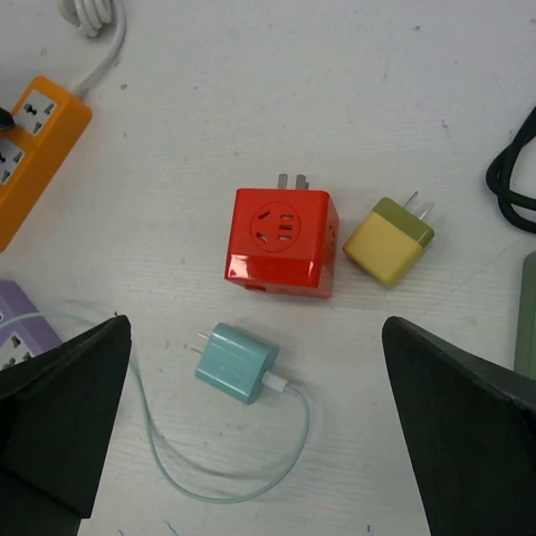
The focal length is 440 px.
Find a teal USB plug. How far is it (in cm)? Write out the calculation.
Position in the image: (235, 362)
Edge pixels: (204, 348), (264, 376)
Span in pixels = √((264 - 204)² + (376 - 348)²) = 66 px
Physical span ≈ 4.5 cm
Depth = focal length × physical span / span in pixels = 440 × 4.5 / 66 = 30.0 cm
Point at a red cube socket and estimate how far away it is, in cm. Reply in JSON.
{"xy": [285, 229], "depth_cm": 26.4}
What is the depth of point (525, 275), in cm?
26.6
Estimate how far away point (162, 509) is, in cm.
31.6
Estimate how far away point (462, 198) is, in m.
0.292
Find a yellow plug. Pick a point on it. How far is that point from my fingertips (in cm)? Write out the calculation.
Where the fingertips would meet: pixel (256, 327), depth ≈ 14.9 cm
Yellow plug: pixel (389, 242), depth ≈ 27.4 cm
Forward = object depth - fingertip depth = 27.4 - 14.9 = 12.5 cm
Right of the fingertips ≈ 8.2 cm
Down from the fingertips ≈ -3.8 cm
Distance = √(forward² + right² + down²) = √(12.5² + 8.2² + (-3.8)²) = 15.4 cm
